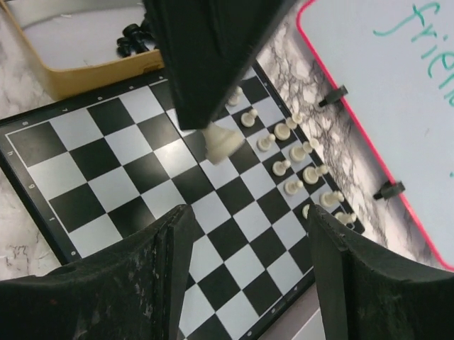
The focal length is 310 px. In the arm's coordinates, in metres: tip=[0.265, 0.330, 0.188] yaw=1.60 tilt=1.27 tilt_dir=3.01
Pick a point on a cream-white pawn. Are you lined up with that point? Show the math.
Cream-white pawn: at (280, 166)
Going straight down, the gripper lands at: (177, 246)
Offset right in the picture ~ 0.104 m
Offset up in the picture ~ 0.091 m
Picture right, in the arm's axes = (cos(yaw), sin(yaw)) = (cos(1.60), sin(1.60)) = (-0.029, 1.000)
Picture up, in the arm's axes = (-sin(yaw), cos(yaw)) = (-1.000, -0.029)
Move = offset right * picture right + offset up * picture up = 0.104 * (-0.029, 1.000) + 0.091 * (-1.000, -0.029) = (-0.094, 0.101) m
New position = tip + move = (0.265, 0.330) + (-0.094, 0.101) = (0.171, 0.431) m
Distance to move = sqrt((-0.094)**2 + 0.101**2) = 0.138 m
Lined up (within 0.02 m)? 0.138 >= 0.02, so no
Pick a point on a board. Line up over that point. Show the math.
Board: at (103, 164)
Going straight down, the gripper lands at: (177, 246)
Offset right in the picture ~ -0.072 m
Offset up in the picture ~ 0.067 m
Picture right, in the arm's axes = (cos(yaw), sin(yaw)) = (cos(1.60), sin(1.60)) = (-0.029, 1.000)
Picture up, in the arm's axes = (-sin(yaw), cos(yaw)) = (-1.000, -0.029)
Move = offset right * picture right + offset up * picture up = -0.072 * (-0.029, 1.000) + 0.067 * (-1.000, -0.029) = (-0.065, -0.074) m
New position = tip + move = (0.265, 0.330) + (-0.065, -0.074) = (0.200, 0.256) m
Distance to move = sqrt((-0.065)**2 + (-0.074)**2) = 0.098 m
Lined up to begin with (within 0.02 m)? 0.098 >= 0.02, so no
